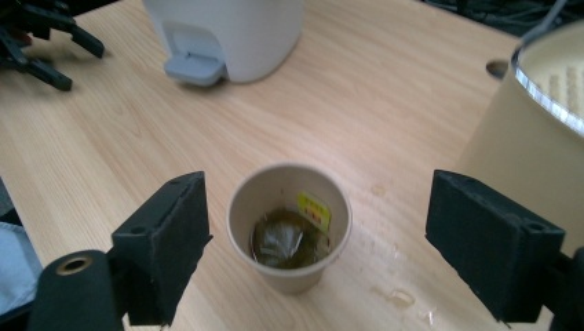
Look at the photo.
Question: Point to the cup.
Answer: [289, 276]

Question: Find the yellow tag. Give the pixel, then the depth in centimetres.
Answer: [313, 208], 21.5 centimeters

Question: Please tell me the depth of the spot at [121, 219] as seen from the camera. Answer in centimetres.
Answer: 26.5

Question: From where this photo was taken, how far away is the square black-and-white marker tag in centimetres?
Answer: Not in this picture.

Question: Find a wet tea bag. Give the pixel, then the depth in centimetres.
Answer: [278, 239], 21.2 centimeters

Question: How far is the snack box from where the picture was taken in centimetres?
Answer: No snack box visible.

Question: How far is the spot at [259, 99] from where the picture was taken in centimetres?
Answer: 35.5

